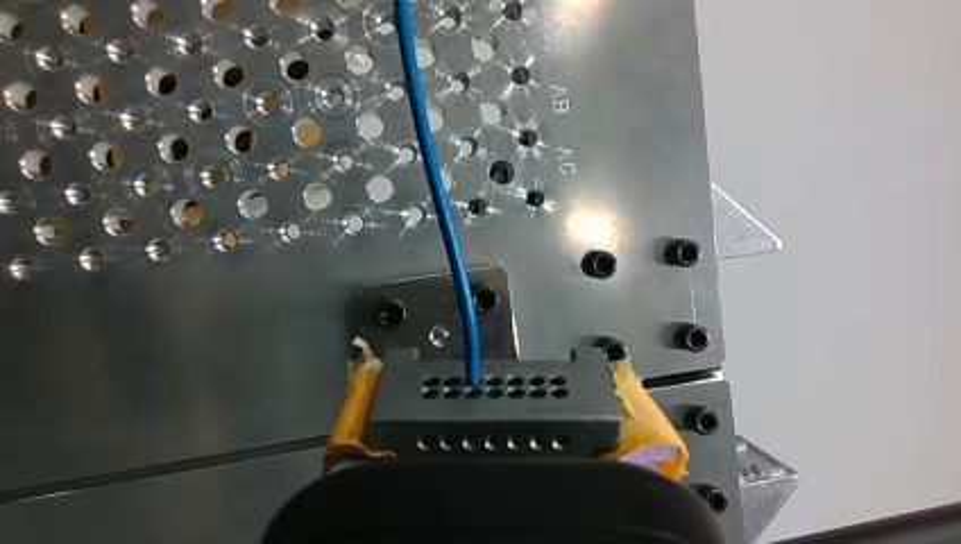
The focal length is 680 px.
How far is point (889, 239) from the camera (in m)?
0.292
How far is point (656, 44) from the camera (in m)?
0.227
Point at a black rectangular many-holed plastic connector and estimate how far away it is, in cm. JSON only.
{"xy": [542, 411], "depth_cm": 10.9}
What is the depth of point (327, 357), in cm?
22.3
